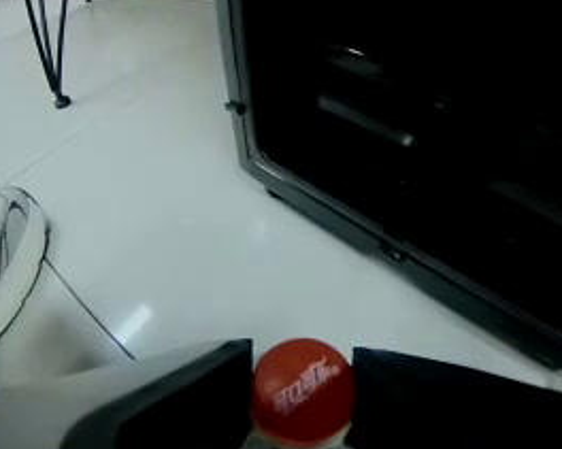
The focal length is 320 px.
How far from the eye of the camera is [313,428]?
9.1 centimetres

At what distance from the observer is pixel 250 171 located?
343 millimetres

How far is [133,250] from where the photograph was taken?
1.081 ft

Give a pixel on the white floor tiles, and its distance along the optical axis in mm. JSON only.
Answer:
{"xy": [145, 186], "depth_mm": 384}

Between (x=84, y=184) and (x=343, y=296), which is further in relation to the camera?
(x=84, y=184)

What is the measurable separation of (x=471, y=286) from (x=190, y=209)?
29.0 cm

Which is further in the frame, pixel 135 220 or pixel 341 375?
pixel 135 220

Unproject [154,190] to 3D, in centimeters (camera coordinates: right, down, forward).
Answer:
(-15.4, -3.9, 37.9)

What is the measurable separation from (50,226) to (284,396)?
1.273 ft

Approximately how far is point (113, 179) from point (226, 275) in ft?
0.70

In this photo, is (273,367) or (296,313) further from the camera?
(296,313)

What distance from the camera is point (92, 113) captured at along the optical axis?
497 mm

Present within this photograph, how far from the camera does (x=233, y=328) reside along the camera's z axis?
27.5 centimetres

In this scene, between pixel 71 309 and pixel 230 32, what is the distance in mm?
298

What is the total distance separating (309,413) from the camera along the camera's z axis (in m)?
0.09

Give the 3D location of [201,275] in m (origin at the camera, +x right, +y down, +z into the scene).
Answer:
(-0.077, 0.049, 0.307)

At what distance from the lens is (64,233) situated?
1.143 feet

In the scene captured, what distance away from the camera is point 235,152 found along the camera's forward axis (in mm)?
408
